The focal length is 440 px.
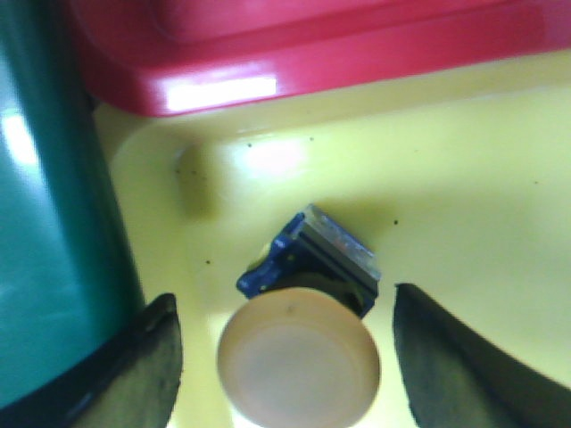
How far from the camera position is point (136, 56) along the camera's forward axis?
0.136 metres

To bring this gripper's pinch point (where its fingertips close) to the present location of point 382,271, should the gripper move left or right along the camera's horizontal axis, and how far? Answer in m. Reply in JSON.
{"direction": "right", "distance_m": 0.036}

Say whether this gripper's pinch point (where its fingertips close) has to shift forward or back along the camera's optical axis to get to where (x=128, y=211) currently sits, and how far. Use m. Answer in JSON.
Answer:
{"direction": "forward", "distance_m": 0.020}

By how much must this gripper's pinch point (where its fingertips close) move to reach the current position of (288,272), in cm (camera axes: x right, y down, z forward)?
(-0.1, -1.1, 1.7)

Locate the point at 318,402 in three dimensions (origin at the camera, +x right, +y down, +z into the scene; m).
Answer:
(0.008, 0.045, 0.100)

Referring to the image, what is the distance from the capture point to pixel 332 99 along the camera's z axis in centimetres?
13.6

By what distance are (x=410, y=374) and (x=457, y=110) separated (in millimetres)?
90

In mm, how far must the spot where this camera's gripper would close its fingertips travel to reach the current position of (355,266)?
32

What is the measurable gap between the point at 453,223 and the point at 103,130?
12.3 centimetres

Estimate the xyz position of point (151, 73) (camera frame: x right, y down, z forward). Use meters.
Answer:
(-0.039, -0.039, 0.131)

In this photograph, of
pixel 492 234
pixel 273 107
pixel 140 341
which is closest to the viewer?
pixel 140 341

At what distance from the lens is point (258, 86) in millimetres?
129

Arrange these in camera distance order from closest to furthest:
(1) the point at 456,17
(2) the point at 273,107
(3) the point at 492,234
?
(1) the point at 456,17 < (2) the point at 273,107 < (3) the point at 492,234

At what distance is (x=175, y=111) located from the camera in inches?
5.27

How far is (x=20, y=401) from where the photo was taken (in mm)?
69

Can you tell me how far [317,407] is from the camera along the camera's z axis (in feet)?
0.329

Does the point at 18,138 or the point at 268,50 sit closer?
the point at 18,138

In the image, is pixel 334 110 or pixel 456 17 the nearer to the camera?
pixel 456 17

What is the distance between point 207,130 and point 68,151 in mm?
55

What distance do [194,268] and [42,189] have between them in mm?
83

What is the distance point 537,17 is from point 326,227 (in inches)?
3.29

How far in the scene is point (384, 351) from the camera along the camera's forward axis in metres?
0.179

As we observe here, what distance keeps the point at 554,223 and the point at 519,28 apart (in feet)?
0.245

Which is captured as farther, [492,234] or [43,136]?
[492,234]

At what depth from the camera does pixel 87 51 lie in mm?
125

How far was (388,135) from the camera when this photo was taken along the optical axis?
0.513 ft

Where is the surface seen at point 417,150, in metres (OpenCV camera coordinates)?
(0.048, -0.019, 0.156)
